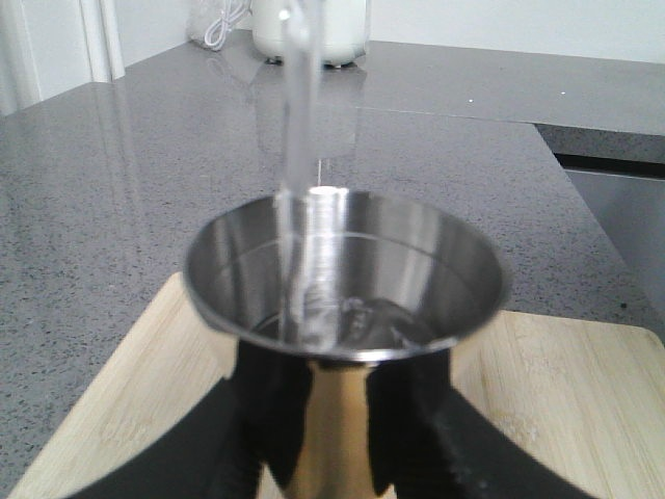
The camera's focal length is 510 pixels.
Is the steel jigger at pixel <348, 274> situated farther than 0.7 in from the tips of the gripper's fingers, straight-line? yep
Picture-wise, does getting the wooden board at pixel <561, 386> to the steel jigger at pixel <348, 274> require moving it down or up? up
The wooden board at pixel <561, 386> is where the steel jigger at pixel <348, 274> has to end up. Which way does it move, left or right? right
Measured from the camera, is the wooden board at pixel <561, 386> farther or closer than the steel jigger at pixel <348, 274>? farther
